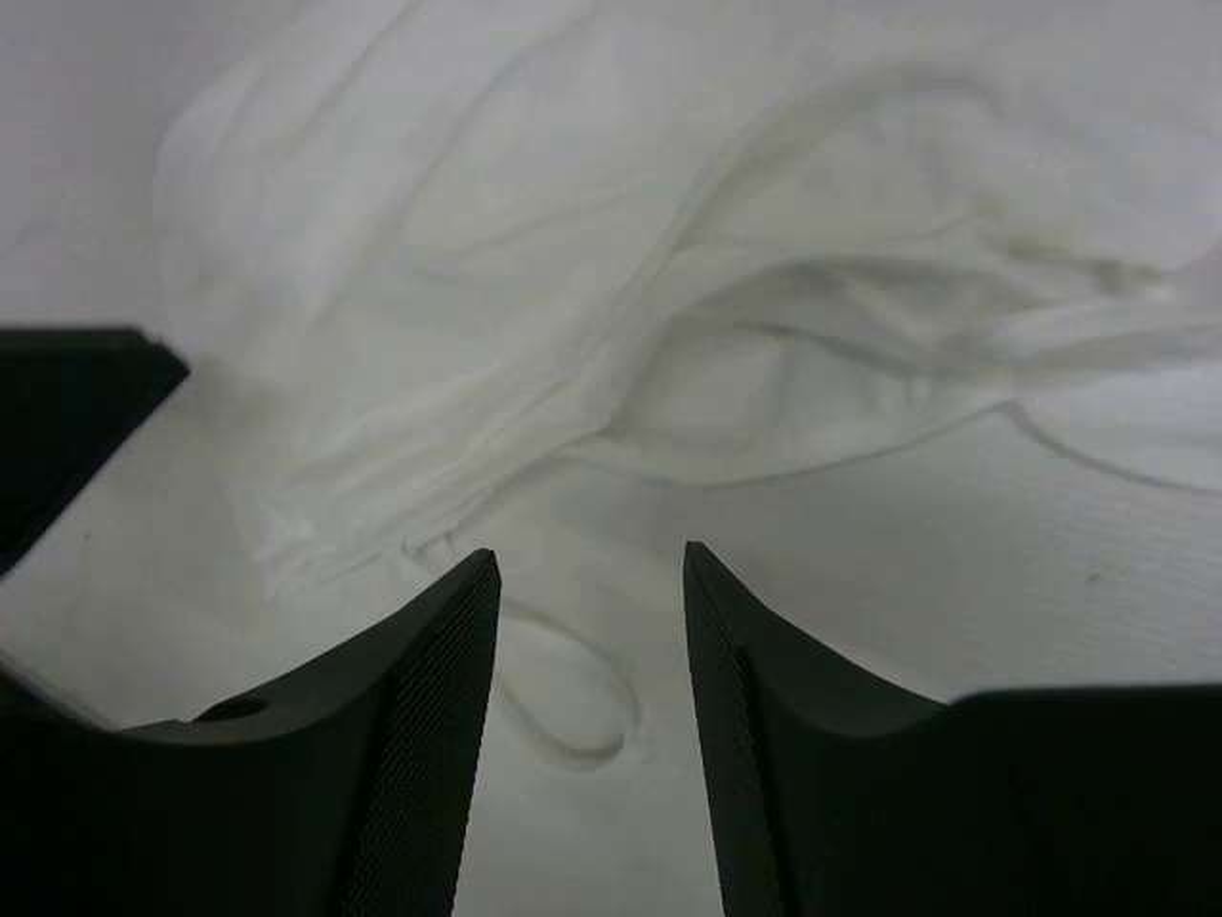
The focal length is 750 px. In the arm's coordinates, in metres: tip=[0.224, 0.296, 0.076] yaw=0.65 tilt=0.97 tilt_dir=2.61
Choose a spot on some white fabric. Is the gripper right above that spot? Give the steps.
White fabric: pixel (739, 239)
Going straight down, the gripper lands at: (701, 536)
Error right in the picture ≈ 0.013 m
Error up in the picture ≈ 0.075 m
Picture right, in the arm's axes = (cos(yaw), sin(yaw)) = (cos(0.65), sin(0.65)) = (0.796, 0.605)
Picture up, in the arm's axes = (-sin(yaw), cos(yaw)) = (-0.605, 0.796)
Move = error right × picture right + error up × picture up = 0.013 × (0.796, 0.605) + 0.075 × (-0.605, 0.796) = (-0.035, 0.068) m
Goal = tip + move = (0.224, 0.296) + (-0.035, 0.068) = (0.189, 0.364) m
Distance to move = √((-0.035)² + 0.068²) = 0.076 m
Lined up (within 0.02 m)? 0.076 ≥ 0.02, so no
